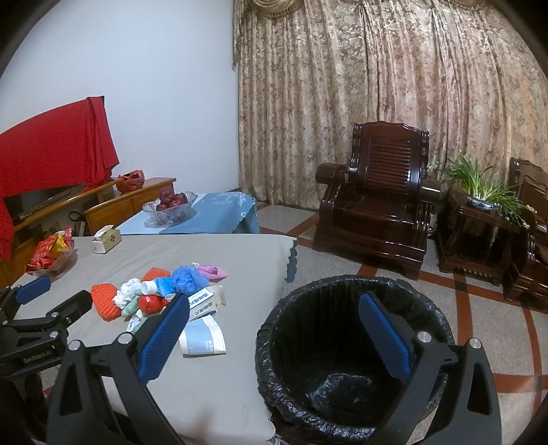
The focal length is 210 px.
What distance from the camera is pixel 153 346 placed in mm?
67

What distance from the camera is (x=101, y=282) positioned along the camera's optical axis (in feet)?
1.513

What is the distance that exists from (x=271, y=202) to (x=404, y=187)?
1.606 meters

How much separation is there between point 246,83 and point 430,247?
9.223ft

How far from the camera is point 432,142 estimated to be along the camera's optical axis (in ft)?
4.417

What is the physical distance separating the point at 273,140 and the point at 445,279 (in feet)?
7.303

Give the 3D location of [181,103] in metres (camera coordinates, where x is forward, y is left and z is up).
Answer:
(1.769, 0.995, 1.379)

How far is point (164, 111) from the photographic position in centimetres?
164.8

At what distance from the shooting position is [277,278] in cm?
49.9

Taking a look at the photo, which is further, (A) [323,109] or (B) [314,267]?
(A) [323,109]

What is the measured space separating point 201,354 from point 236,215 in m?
0.864

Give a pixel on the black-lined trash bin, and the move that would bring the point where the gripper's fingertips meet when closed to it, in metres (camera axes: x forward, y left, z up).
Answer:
[298, 404], offset (0.068, -0.029, -0.176)

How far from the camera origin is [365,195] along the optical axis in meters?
1.652

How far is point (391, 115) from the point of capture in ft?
4.794

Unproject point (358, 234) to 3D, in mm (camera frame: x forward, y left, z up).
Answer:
(1299, -547, -8)

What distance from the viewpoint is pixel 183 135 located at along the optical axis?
192.2 centimetres

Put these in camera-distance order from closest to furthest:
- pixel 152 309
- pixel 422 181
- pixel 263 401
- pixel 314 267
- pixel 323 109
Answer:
pixel 263 401 < pixel 152 309 < pixel 422 181 < pixel 314 267 < pixel 323 109

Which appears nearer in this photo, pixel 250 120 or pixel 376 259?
pixel 376 259
